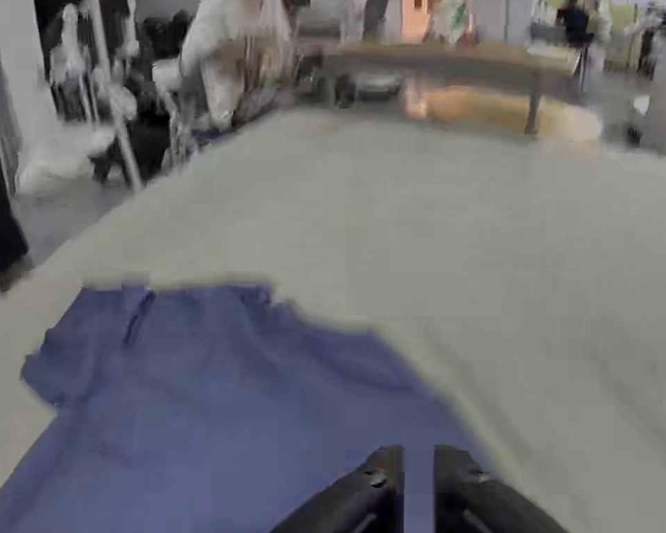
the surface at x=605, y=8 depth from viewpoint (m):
4.285
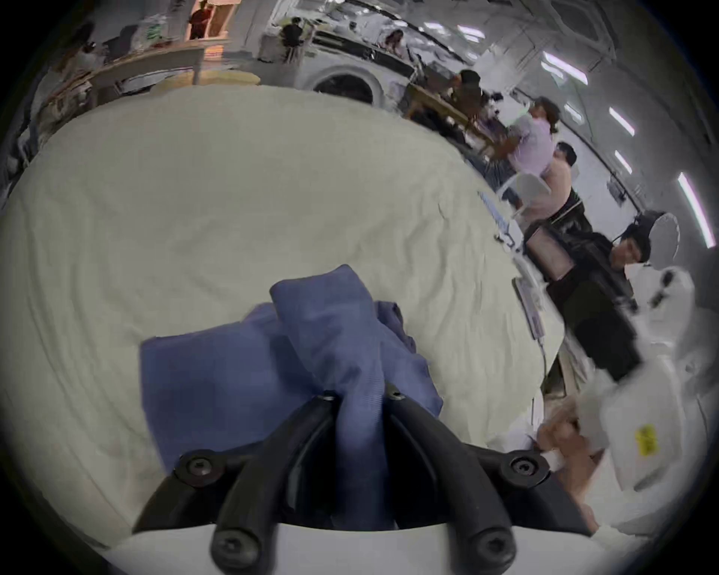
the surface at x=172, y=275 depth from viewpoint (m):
0.153
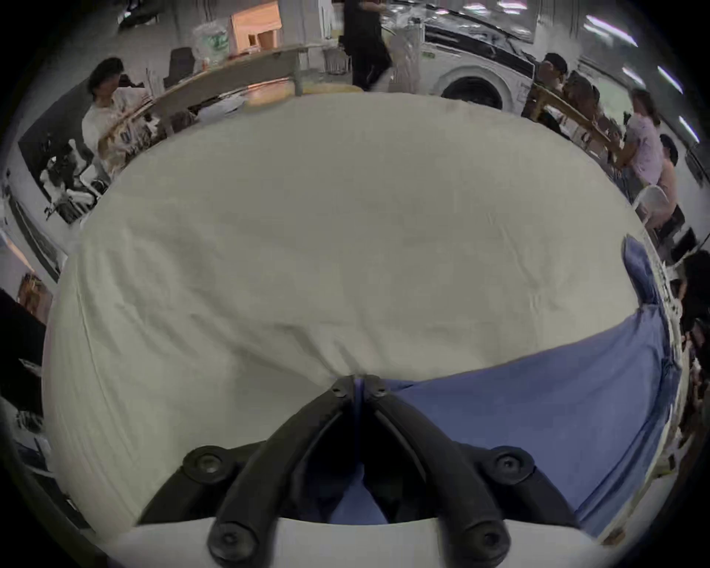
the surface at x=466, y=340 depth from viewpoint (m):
0.131
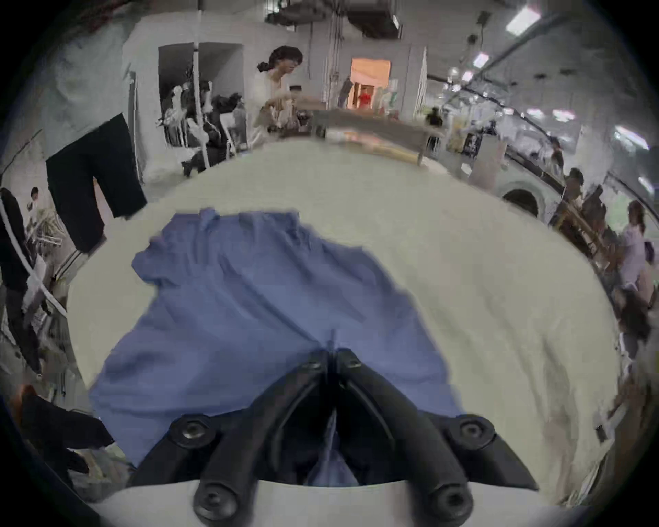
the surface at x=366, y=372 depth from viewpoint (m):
0.080
